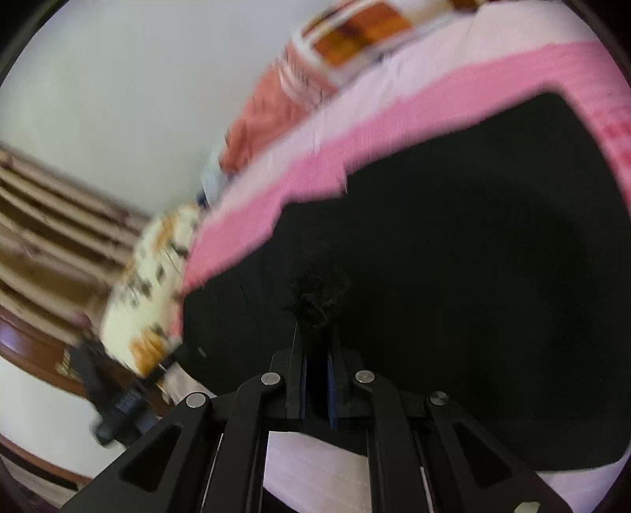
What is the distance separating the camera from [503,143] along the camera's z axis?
11.3cm

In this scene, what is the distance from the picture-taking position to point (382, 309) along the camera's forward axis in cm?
14.3

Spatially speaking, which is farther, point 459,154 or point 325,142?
point 325,142

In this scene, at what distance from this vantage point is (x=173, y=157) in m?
0.690

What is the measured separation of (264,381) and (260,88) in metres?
0.533

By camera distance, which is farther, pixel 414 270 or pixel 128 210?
pixel 128 210

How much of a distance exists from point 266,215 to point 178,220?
1.623ft

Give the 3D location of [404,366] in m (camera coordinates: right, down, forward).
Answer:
(0.051, 0.057, 0.121)

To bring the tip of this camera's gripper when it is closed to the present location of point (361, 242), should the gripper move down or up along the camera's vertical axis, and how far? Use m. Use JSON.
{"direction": "up", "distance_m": 0.053}

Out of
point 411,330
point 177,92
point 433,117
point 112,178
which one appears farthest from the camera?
point 112,178

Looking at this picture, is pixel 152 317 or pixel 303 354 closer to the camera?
pixel 303 354

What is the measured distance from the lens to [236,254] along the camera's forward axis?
0.389m

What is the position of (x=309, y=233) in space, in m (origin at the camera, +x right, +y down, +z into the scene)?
(-0.003, -0.028, 0.214)

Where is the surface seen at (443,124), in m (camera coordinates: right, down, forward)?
(0.112, -0.121, 0.161)

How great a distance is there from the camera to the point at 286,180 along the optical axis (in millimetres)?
340

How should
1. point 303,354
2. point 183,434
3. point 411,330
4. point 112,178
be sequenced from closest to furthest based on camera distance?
point 183,434
point 303,354
point 411,330
point 112,178

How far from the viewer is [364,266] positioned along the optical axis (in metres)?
0.163

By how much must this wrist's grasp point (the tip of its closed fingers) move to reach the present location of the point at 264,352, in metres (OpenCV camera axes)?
(-0.047, 0.044, 0.082)

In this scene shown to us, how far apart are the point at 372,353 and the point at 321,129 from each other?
32.8 cm

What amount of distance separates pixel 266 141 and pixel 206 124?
28.6 centimetres

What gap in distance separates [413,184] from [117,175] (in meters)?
1.117

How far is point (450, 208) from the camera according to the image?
0.133 m

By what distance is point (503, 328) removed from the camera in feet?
0.289

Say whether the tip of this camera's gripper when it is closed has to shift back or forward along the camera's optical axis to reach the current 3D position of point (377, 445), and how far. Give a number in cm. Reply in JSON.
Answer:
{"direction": "back", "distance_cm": 8.0}

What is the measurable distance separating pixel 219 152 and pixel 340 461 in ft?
2.243

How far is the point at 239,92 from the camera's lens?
488mm

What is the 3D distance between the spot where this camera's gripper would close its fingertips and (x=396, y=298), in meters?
0.053
